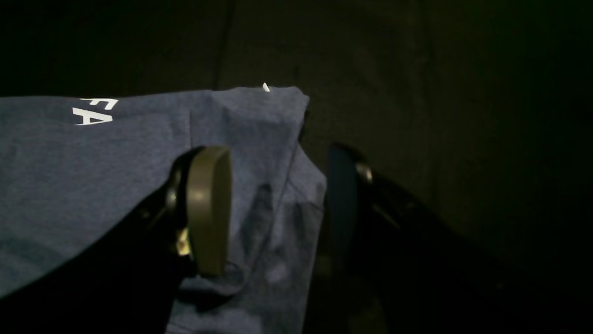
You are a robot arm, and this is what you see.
Query: The surface at column 13, row 181 or the surface at column 460, row 218, farther from camera?
Result: the surface at column 460, row 218
Query: Checking: how far is the surface at column 321, row 54 from my camera right now?
Result: 34.1 cm
Query: Tell me if the surface at column 2, row 75 is nearer to the camera than 40 cm. Answer yes or no.
Result: yes
Query: Estimate how far from the lens the surface at column 448, row 196 is.
Result: 29.9 cm
Query: What's the depth of the surface at column 47, row 54 in this frame?
Result: 28.4 cm
Query: The surface at column 321, row 54 and the surface at column 461, row 126: distance?
Result: 16.6 cm
